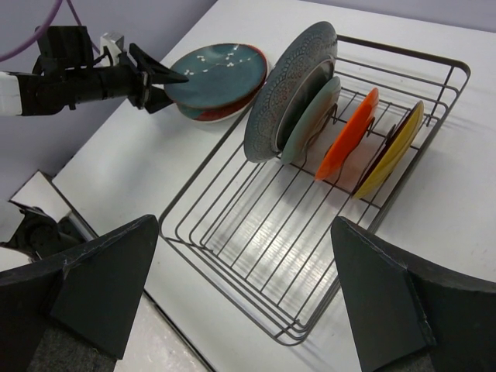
What left-right shift would put the TCP in line with the yellow plate at <393, 151>?
A) left 16 cm
B) right 16 cm
B
How far is the teal plate at <312, 122> laterally from where the fingertips are?
A) right 8 cm
B) left 8 cm
A
What is the depth value of the teal plate at <312, 122>?
A) 61 cm
B) 26 cm
C) 17 cm
D) 40 cm
D
How far does the arm still need to advance before the fingertips are even with the yellow plate at <393, 151>?
A) 8 cm
B) 17 cm
B
